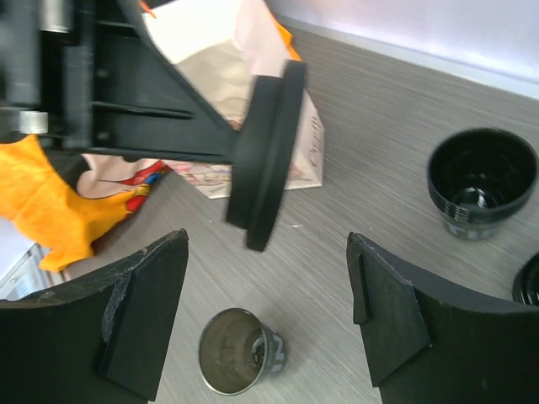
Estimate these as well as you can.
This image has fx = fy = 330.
Question: In centimetres, how far is the small round black takeout cup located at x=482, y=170 from the fingertips along x, y and z, given camera axes x right, y down, z forward? Positive values mean it lies in that axis's positive direction from the fingertips.
Answer: (22.8, -5.1, 19.9)

